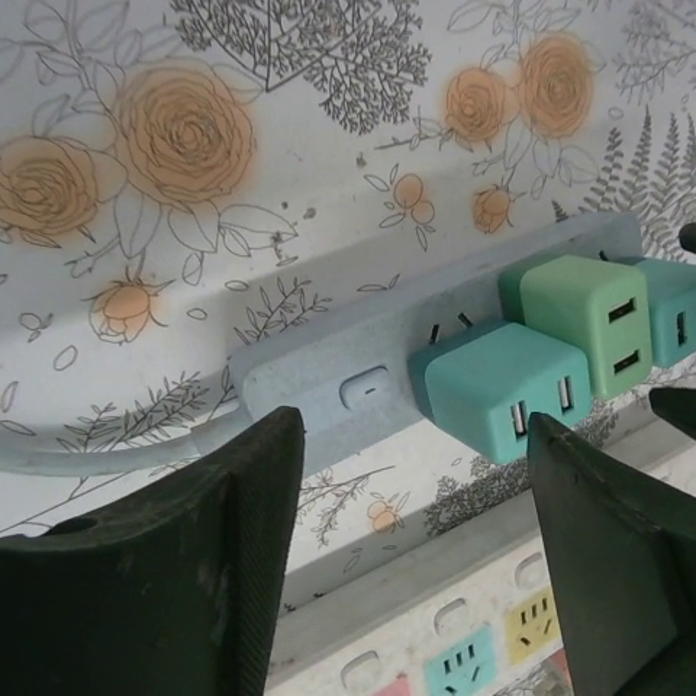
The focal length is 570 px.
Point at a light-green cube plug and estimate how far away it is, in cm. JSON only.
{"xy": [589, 319], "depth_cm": 17.2}
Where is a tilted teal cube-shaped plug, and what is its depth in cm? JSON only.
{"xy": [509, 392], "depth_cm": 16.1}
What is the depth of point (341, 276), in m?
0.206
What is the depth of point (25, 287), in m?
0.160
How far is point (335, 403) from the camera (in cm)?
18.6
